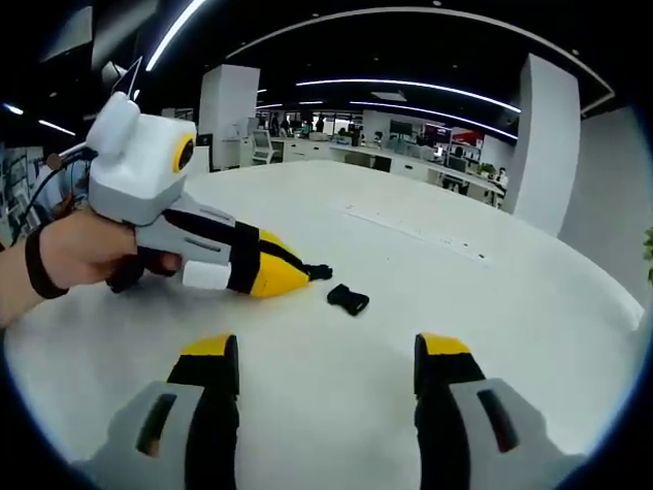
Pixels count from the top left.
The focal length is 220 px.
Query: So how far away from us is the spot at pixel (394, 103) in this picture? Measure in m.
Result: 4.303 meters
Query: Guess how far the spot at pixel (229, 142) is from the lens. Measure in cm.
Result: 398.0 centimeters
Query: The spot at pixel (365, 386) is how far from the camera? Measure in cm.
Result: 10.6 centimeters
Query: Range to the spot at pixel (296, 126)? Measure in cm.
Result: 439.2 centimeters
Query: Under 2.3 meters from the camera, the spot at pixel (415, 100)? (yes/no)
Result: No
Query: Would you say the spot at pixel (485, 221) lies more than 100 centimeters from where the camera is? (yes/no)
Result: No
